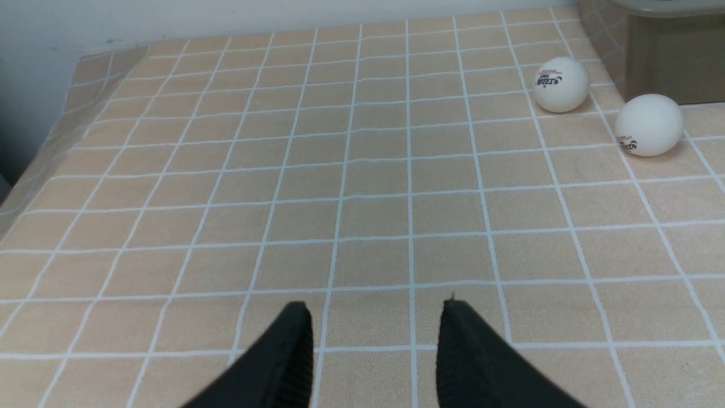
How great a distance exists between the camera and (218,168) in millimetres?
391

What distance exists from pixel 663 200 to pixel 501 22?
0.891 ft

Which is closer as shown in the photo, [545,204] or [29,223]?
[545,204]

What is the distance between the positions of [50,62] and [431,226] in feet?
1.782

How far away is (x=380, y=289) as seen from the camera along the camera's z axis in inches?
11.42

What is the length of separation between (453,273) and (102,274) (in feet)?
0.714

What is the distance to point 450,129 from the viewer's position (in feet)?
1.294

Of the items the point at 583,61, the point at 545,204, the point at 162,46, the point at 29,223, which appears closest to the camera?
the point at 545,204

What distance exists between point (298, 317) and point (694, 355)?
224 millimetres

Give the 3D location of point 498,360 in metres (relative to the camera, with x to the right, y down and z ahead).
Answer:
(0.023, 0.026, 0.088)

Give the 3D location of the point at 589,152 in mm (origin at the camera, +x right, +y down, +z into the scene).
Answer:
(156, -40, 356)

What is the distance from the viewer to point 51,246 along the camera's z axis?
34.6 cm

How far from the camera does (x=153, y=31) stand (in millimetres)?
579

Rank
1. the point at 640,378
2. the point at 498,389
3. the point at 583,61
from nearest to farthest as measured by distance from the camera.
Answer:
the point at 498,389
the point at 640,378
the point at 583,61

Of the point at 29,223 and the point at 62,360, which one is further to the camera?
the point at 29,223

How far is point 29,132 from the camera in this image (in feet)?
2.259

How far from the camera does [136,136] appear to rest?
1.429ft

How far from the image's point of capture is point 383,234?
322mm

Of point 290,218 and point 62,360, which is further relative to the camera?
point 290,218

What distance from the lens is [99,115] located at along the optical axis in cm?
47.0

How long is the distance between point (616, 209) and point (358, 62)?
0.902 ft

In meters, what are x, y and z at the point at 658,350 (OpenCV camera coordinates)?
(0.141, 0.067, 0.247)

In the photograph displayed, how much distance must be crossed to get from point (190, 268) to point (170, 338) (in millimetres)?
50
